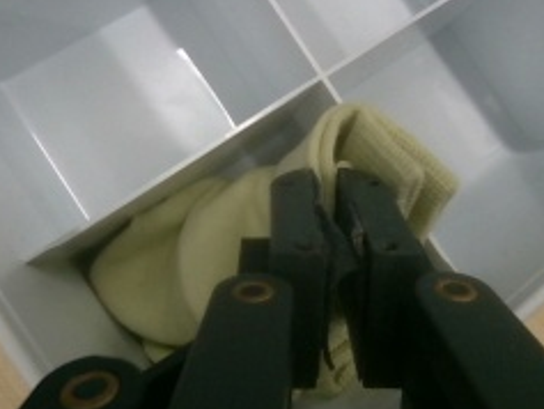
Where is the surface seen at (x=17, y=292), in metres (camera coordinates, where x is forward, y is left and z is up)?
(0.089, 0.045, -0.016)

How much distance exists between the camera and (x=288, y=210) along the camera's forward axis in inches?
3.36

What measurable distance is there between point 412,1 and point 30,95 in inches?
5.40

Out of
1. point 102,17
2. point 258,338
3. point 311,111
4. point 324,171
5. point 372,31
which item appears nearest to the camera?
point 258,338

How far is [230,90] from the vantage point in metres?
0.167

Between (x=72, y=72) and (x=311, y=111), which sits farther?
(x=72, y=72)

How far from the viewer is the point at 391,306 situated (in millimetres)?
76

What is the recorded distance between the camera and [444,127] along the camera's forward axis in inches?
7.08

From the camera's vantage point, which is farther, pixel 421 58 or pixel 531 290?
pixel 421 58

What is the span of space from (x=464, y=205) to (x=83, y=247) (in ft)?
0.419

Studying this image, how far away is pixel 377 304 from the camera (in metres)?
0.076

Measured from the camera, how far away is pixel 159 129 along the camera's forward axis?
0.163 m

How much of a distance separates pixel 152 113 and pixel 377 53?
75 millimetres

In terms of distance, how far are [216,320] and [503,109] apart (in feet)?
0.514

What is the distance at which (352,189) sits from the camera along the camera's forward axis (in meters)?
0.093

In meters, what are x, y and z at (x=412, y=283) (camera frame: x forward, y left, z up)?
(0.074, -0.021, -0.012)

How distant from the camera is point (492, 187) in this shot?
0.179 metres

